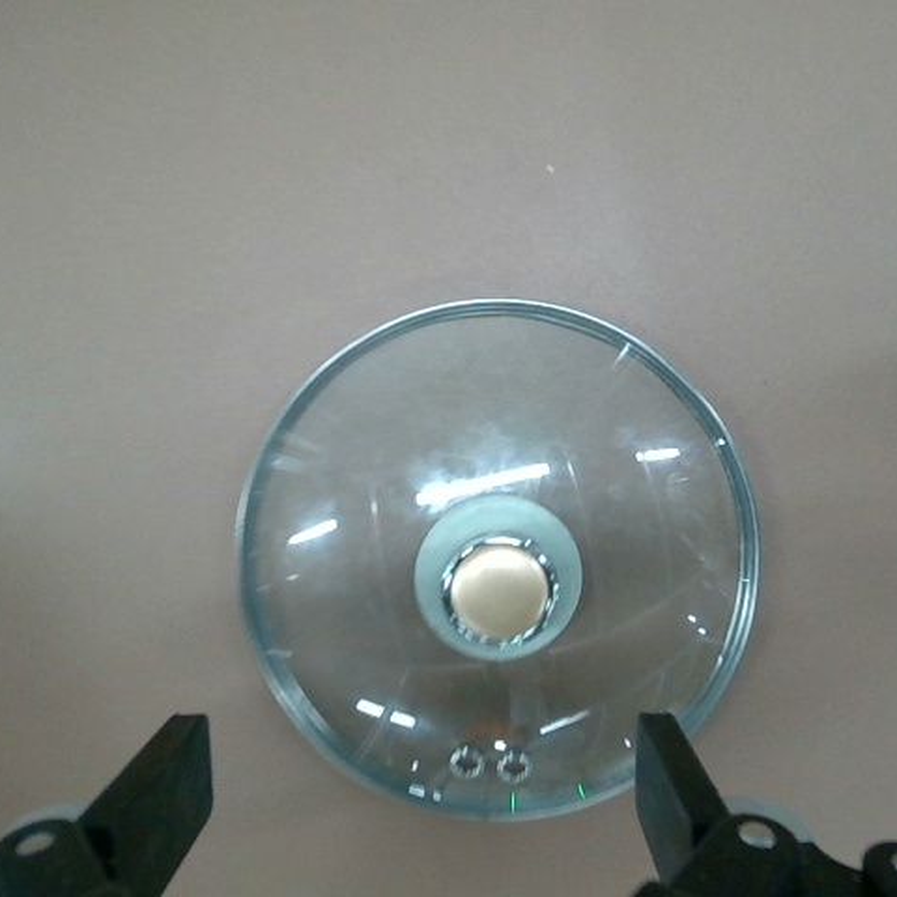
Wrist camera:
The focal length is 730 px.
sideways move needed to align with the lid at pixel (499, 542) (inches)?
0.8 right

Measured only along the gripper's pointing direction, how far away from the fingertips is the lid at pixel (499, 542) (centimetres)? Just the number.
12.8

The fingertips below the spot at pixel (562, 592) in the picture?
yes

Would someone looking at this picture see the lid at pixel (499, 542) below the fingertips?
no

